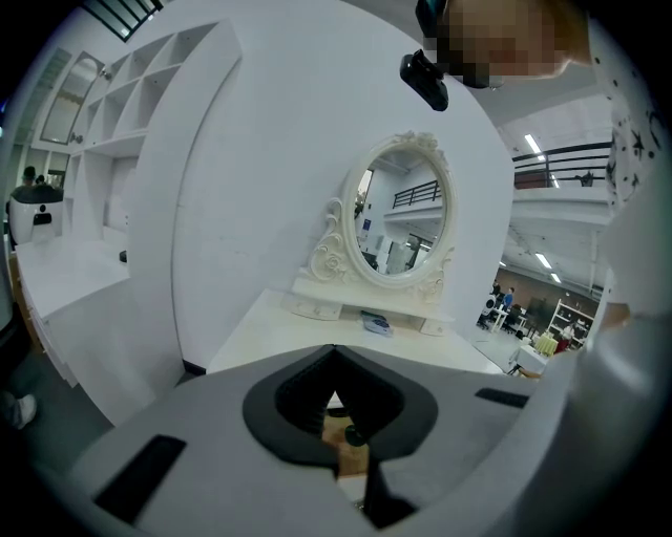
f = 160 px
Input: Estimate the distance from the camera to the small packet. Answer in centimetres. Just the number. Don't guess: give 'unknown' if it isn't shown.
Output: 59.3
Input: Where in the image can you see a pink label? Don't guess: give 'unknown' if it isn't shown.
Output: unknown
